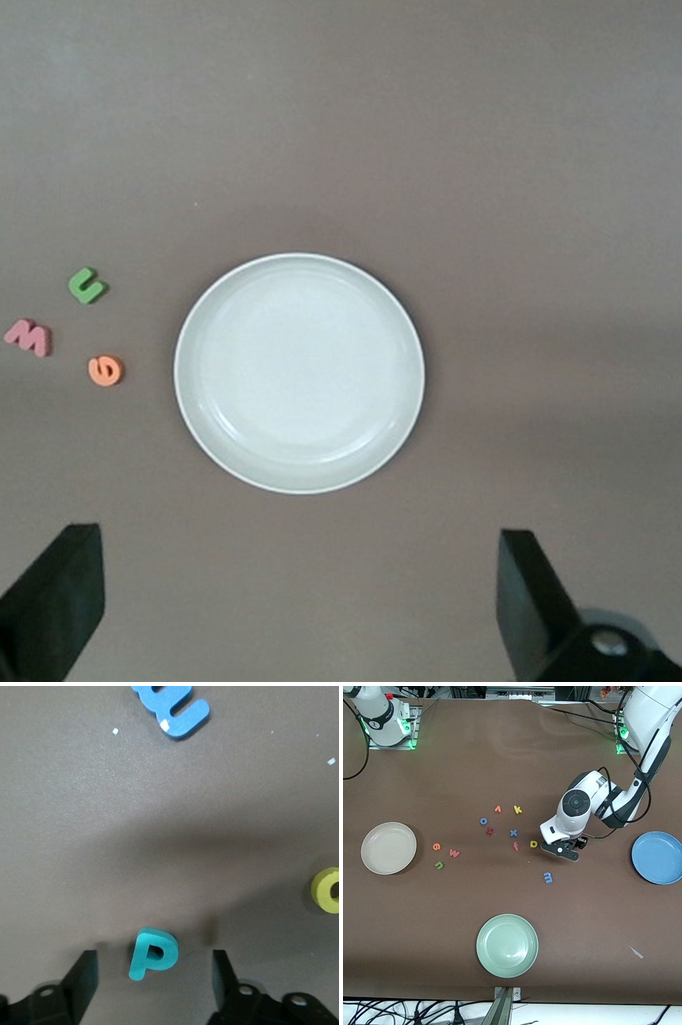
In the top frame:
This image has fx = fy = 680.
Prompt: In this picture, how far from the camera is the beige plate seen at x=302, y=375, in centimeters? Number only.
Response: 55.4

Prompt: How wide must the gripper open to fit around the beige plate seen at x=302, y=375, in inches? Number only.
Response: 7.9

